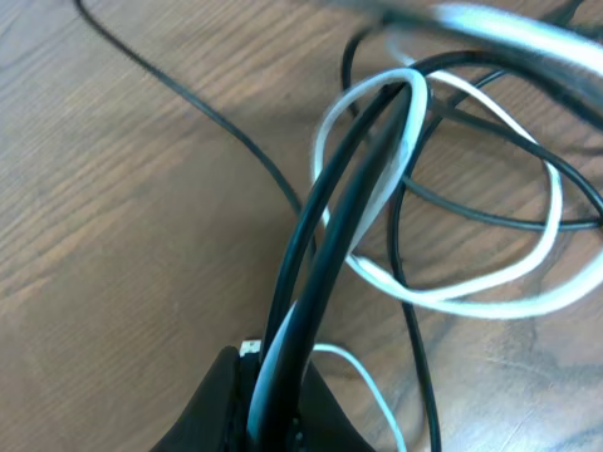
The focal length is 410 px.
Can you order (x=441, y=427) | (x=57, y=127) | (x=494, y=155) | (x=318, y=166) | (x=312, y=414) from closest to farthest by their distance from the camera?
(x=312, y=414)
(x=441, y=427)
(x=494, y=155)
(x=318, y=166)
(x=57, y=127)

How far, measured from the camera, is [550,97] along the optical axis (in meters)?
0.231

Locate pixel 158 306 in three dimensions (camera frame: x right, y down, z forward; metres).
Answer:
(-0.092, 0.052, 0.255)

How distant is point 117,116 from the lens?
1.021 feet

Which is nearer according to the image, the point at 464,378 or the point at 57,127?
the point at 464,378

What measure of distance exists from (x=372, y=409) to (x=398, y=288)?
0.208 ft

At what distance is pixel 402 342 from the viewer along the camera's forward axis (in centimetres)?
21.5

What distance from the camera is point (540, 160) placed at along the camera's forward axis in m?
0.223

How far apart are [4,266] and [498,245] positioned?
344 mm

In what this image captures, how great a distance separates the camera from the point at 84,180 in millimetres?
301

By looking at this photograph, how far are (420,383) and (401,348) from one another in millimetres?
18

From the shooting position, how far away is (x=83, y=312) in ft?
0.881

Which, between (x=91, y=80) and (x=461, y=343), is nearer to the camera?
(x=461, y=343)

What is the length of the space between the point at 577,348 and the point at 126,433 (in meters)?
0.245

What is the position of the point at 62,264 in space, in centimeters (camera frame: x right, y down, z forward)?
(-17.6, 2.8, 28.5)

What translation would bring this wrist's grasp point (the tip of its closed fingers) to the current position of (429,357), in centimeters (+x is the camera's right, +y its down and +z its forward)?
(7.3, 3.2, 11.5)

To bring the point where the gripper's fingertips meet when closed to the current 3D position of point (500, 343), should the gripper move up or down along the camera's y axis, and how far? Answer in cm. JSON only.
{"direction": "down", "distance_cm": 2.3}

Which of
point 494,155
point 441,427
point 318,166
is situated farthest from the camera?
point 318,166

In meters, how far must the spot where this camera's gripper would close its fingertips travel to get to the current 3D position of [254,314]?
0.146

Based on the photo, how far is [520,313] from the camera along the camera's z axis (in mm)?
205

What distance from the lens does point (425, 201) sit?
0.232 m

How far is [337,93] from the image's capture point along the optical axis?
0.869 ft

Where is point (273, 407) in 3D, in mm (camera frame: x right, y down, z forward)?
(-5, 31, 70)

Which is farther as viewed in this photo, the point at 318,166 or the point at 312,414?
the point at 318,166

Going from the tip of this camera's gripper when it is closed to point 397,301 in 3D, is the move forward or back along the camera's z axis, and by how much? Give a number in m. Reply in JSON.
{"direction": "forward", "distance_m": 0.126}

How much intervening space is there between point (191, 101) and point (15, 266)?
0.187m

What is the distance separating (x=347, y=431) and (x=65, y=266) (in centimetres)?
28.5
